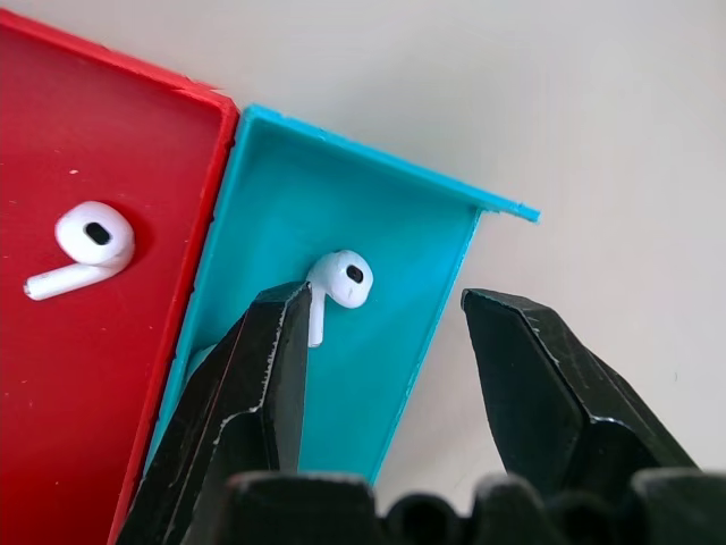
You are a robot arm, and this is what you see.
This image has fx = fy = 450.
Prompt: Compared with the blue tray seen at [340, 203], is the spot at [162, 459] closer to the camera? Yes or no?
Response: yes

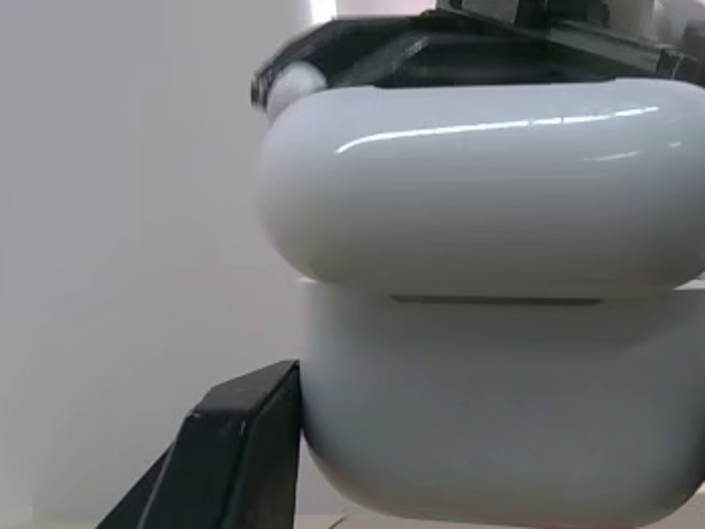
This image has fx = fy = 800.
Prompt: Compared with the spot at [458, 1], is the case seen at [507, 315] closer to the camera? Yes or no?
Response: yes

